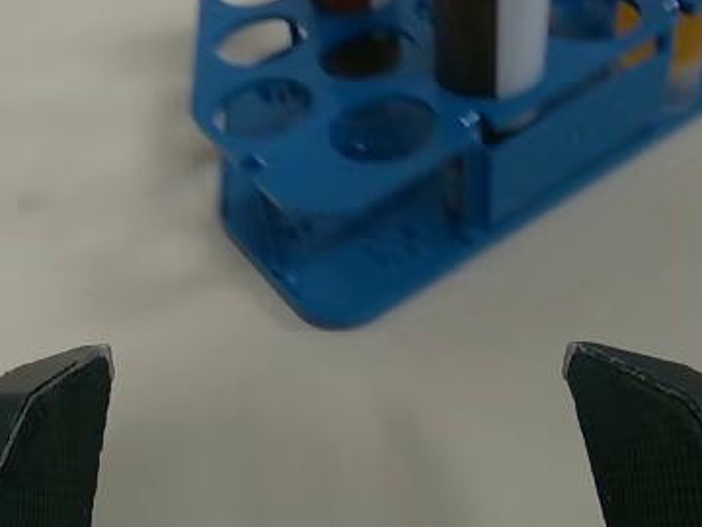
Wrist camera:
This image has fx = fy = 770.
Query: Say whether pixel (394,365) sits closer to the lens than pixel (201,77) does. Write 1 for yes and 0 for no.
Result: 1
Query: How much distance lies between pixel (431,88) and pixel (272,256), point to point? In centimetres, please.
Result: 6.5 cm
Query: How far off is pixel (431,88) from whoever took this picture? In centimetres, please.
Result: 21.4 cm
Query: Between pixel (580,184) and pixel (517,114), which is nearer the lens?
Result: pixel (517,114)
